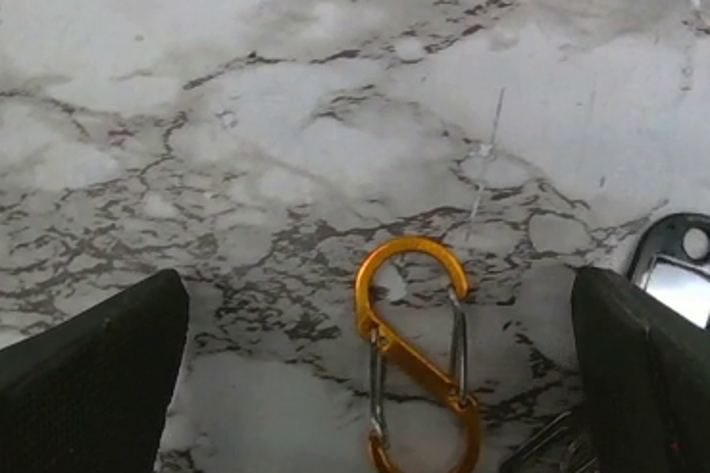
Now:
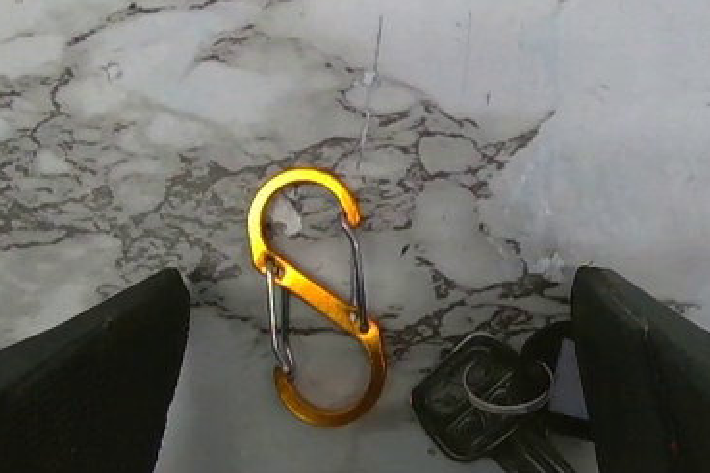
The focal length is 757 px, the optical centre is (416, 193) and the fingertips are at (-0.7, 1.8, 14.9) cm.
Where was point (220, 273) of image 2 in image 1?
[319, 333]
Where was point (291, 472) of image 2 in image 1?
out of view
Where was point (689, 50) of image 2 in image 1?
out of view
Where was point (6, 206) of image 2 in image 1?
[110, 245]
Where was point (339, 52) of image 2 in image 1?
[458, 121]
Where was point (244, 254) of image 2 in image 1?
[345, 316]
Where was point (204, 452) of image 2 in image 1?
out of view
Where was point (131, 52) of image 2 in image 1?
[248, 102]
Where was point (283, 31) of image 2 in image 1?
[403, 94]
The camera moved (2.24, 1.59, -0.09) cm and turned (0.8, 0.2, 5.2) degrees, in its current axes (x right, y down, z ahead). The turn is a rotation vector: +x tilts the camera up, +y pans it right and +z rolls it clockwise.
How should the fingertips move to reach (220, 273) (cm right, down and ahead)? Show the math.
Same point in image 1: (319, 333)
Lens distortion: small
Without the rotation = (319, 333) rotated by (-0.8, -0.2, -5.2) degrees = (330, 352)
Parallax in x = 330 − 220 = 110 px
Pixels from centre = 330 − 416 = -86 px
Depth = (focal length × move right − pixels from centre × move ahead) ÷ parallax = (757 × 2.24 − (-86) × (-0.09)) ÷ 110 = (1695.68 − 7.74) ÷ 110 = 1687.94 ÷ 110 = 15.3 cm
Right of the camera = (x − centre x) × depth ÷ focal length = (220 − 416) × 15.3 ÷ 757 = -4.0 cm
Down from the camera = (y − centre y) × depth ÷ focal length = (273 − 193) × 15.3 ÷ 757 = 1.6 cm
Offset = (right, down, depth) − fingertips = (-4.0, 1.6, 15.3) − (-0.7, 1.8, 14.9) = (-3.3, -0.2, 0.4) cm
Is that point where the fingertips would close? maybe
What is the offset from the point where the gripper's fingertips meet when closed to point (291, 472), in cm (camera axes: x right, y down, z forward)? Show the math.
Same point in image 1: out of view, so can't triangulate
Estimated depth ≈ 15.1 cm
Right of the camera = (x − centre x) × depth ÷ focal length = (291 − 416) × 15.1 ÷ 757 = -2.5 cm
Down from the camera = (y − centre y) × depth ÷ focal length = (472 − 193) × 15.1 ÷ 757 = 5.6 cm
Offset = (right, down, depth) − fingertips = (-2.5, 5.6, 15.1) − (-0.7, 1.8, 14.9) = (-1.8, 3.8, 0.2) cm
Is that point where the fingertips would close? no
